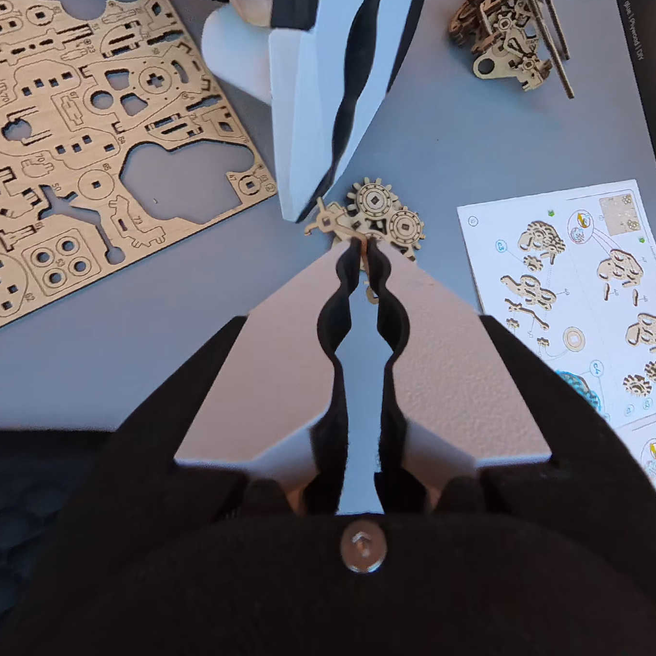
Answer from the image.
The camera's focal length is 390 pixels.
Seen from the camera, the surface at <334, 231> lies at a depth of 20 centimetres.
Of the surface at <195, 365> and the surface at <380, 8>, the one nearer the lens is the surface at <195, 365>.
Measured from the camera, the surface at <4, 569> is 18 centimetres away.
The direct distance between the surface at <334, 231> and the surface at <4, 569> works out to 19 centimetres.
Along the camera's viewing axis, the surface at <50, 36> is 19 centimetres out.
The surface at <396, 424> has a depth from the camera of 7 centimetres.
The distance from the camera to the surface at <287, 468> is 7 centimetres.
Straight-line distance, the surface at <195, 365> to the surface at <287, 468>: 3 centimetres.
